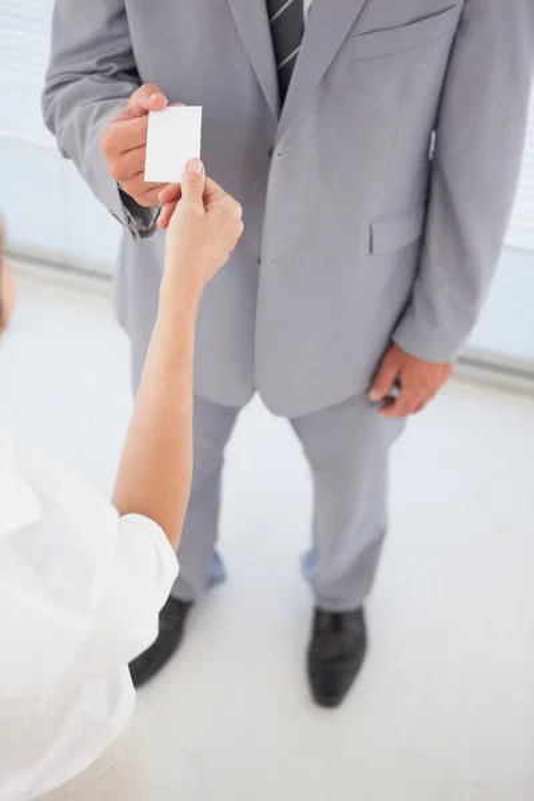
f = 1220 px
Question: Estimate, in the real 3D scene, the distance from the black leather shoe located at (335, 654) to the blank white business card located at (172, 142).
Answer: 95cm

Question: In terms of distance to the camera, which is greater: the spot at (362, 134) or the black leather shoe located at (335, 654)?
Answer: the black leather shoe located at (335, 654)

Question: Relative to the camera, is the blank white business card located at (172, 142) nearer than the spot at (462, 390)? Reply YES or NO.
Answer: YES

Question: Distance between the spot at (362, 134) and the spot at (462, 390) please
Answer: 121cm

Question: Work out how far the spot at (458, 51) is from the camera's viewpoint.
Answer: 132cm

